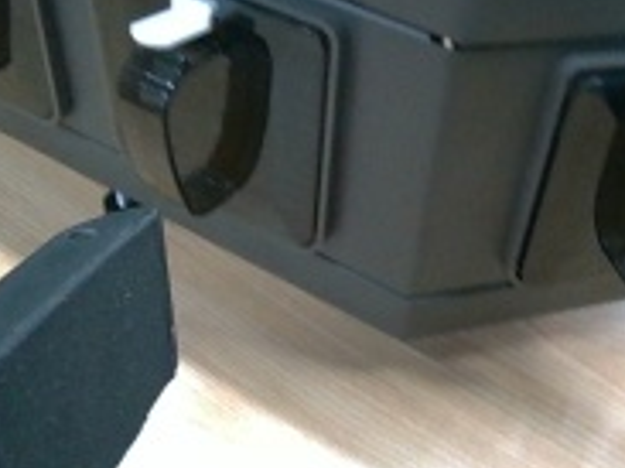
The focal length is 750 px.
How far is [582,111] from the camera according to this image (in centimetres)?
17.7

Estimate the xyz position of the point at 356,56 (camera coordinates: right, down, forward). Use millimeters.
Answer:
(11, -44, 183)

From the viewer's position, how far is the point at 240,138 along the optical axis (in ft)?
0.730

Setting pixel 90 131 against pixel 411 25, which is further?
pixel 90 131

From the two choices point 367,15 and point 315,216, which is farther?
point 315,216

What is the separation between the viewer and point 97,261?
85mm

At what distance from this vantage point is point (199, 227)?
27.2 centimetres

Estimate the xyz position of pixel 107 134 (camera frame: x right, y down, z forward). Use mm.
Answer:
(-70, -35, 271)

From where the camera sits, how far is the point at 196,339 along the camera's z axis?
269 millimetres

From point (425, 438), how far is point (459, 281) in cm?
5.4

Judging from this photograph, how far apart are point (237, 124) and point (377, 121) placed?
0.047 metres

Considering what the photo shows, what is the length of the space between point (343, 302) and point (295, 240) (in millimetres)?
29

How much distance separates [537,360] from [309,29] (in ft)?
0.491

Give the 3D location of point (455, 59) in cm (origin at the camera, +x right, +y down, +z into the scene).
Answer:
(3.3, -4.0, 16.8)

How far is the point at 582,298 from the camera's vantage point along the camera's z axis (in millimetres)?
247

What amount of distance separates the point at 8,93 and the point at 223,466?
15.3cm

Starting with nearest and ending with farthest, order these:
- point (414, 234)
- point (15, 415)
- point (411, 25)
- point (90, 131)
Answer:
1. point (15, 415)
2. point (411, 25)
3. point (414, 234)
4. point (90, 131)

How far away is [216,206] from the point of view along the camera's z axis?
0.773 ft

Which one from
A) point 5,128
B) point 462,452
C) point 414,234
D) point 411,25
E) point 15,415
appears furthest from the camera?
point 5,128

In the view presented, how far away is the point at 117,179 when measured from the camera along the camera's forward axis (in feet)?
0.937

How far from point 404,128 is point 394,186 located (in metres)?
0.020

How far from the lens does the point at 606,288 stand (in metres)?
0.246

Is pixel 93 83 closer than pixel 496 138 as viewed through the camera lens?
No
